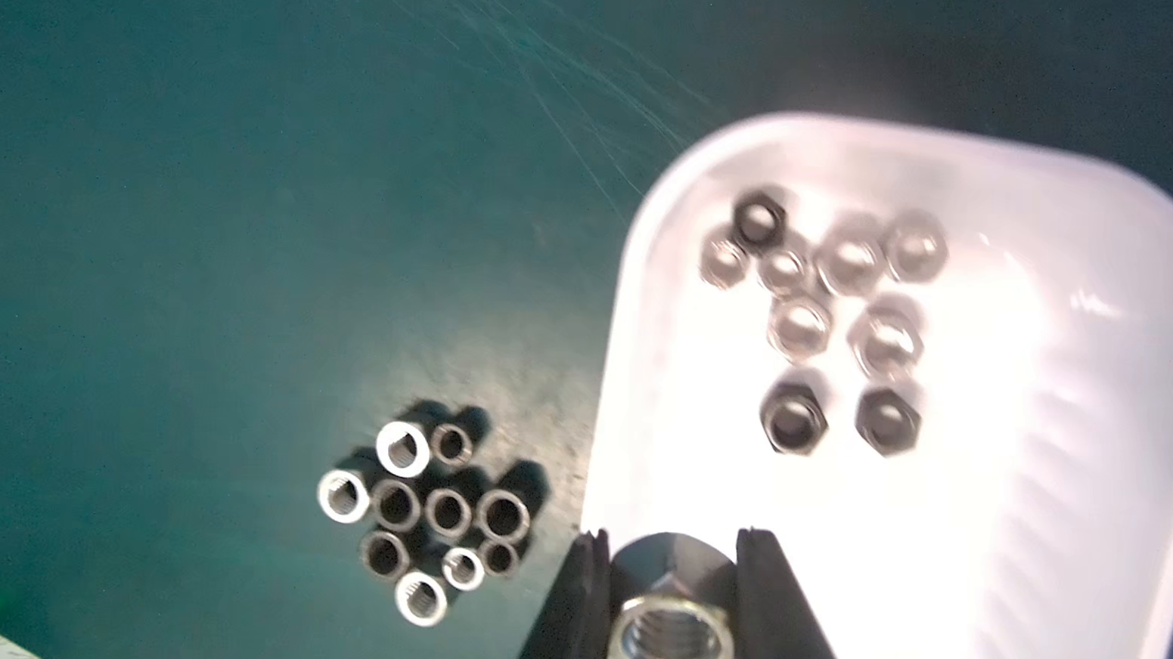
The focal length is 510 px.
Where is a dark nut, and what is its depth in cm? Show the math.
Position in the image: (887, 422)
Opposite edges: (862, 397), (911, 446)
Apparent span = sqrt((911 - 862)**2 + (446 - 397)**2) = 69 px
Actual span ~ 2.6 cm
Depth = focal length * actual span / apparent span = 510 * 2.6 / 69 = 19.2 cm
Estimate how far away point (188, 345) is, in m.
0.240
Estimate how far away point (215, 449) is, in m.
0.243
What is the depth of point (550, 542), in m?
0.226
